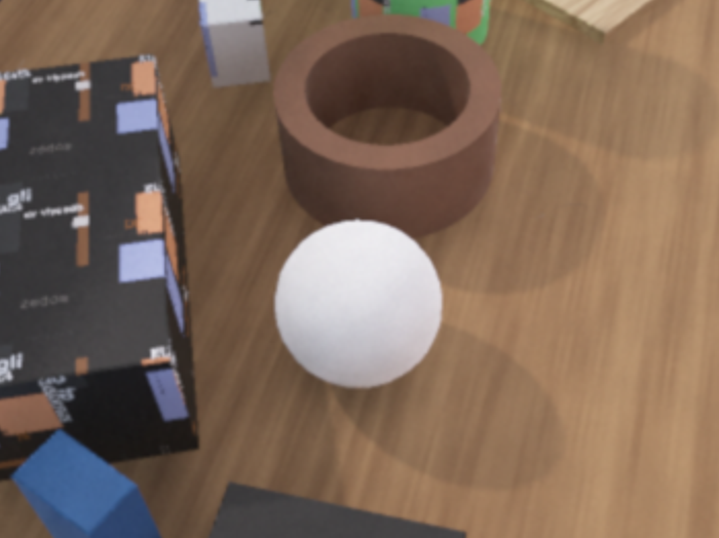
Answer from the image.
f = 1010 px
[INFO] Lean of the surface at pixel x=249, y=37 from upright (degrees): 0
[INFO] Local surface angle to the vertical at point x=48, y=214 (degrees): 90
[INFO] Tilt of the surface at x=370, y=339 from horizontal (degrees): 61
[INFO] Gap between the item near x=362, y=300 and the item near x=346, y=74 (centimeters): 2.8
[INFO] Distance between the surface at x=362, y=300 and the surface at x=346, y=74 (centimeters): 16.7
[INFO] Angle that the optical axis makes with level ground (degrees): 52
